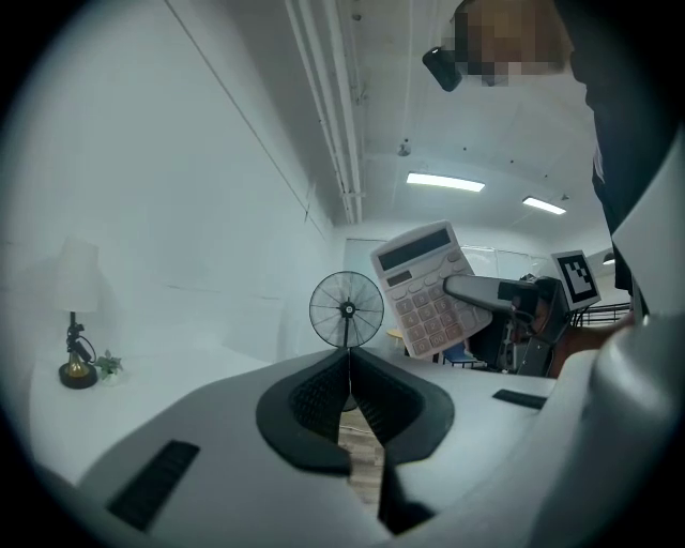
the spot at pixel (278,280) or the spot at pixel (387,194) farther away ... spot at pixel (387,194)
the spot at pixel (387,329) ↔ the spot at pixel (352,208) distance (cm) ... 210
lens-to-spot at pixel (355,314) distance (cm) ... 158
